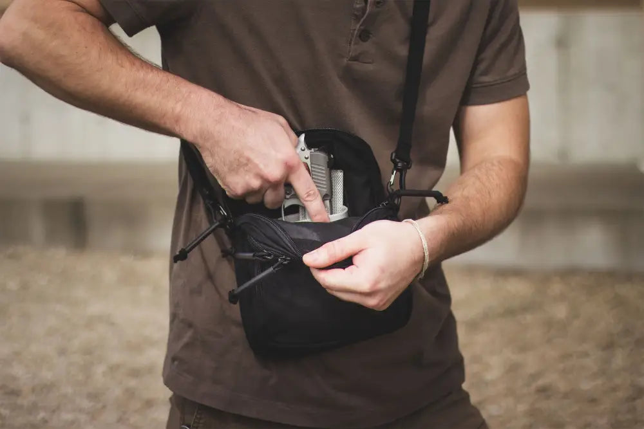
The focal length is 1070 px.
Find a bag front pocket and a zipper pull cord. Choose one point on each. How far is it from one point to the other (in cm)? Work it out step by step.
Bag front pocket: pixel (299, 293), depth: about 127.4 cm
Zipper pull cord: pixel (255, 280), depth: about 123.7 cm
Difference in the image plane: about 5.3 cm
Depth difference = 127.4 - 123.7 = 3.7 cm
Straight-line distance = sqrt(difference in the image plane^2 + depth difference^2) = sqrt(5.3^2 + 3.7^2) = 6.5 cm
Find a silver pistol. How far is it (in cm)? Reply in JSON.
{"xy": [317, 176], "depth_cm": 128.6}
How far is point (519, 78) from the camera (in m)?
1.46
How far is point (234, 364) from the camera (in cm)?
133.9
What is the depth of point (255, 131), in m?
1.24
